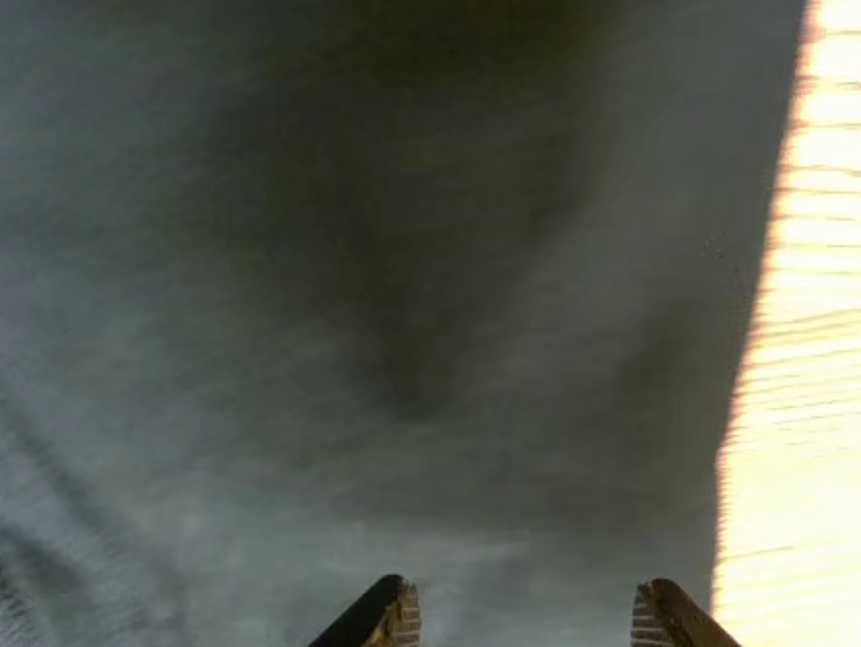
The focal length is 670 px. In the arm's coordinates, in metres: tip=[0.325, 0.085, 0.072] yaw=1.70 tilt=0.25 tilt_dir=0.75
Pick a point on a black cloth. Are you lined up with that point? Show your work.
Black cloth: at (316, 250)
Where the gripper would land: (475, 321)
Offset right in the image ≈ -0.034 m
Offset up in the image ≈ 0.021 m
Image right, in the arm's axes = (cos(yaw), sin(yaw)) = (cos(1.70), sin(1.70)) = (-0.129, 0.992)
Image up, in the arm's axes = (-sin(yaw), cos(yaw)) = (-0.992, -0.129)
Move = offset right × image right + offset up × image up = -0.034 × (-0.129, 0.992) + 0.021 × (-0.992, -0.129) = (-0.016, -0.036) m
Target = tip + move = (0.325, 0.085) + (-0.016, -0.036) = (0.309, 0.049) m
Distance to move = √((-0.016)² + (-0.036)²) = 0.039 m
Lined up (within 0.02 m)? 0.039 ≥ 0.02, so no
